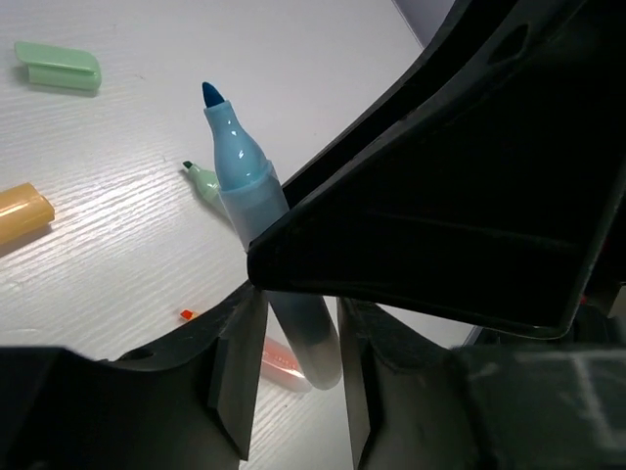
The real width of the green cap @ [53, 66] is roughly two centimetres.
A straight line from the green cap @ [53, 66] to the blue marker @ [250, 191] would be twenty-one centimetres long.
